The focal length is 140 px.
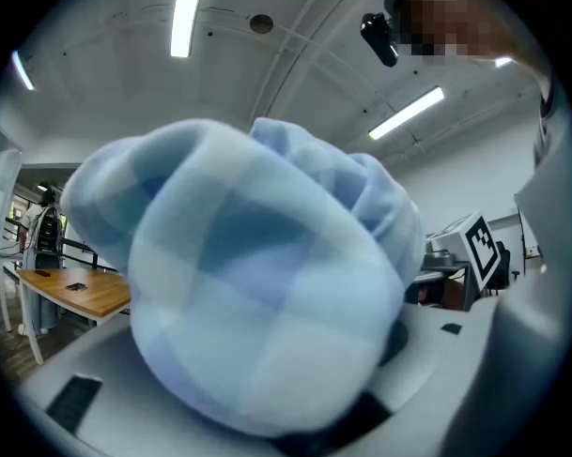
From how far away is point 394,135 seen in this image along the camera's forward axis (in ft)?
6.368

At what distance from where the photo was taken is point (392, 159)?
7.725 feet

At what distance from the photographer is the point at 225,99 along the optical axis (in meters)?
1.774

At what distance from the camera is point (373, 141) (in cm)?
219.7

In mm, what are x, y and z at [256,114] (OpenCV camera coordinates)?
(-494, -1964, 2023)

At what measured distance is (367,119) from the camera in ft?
6.156

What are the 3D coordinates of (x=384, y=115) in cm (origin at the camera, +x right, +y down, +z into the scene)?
(161.3, -182.9, 166.2)

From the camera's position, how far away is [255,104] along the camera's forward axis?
72.93 inches

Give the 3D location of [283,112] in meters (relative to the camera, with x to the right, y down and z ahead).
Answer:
(-0.039, -1.958, 1.978)

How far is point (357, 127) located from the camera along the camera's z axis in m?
2.089

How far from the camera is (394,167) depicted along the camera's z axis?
2361 millimetres

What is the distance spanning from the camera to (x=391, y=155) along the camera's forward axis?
2.310 m
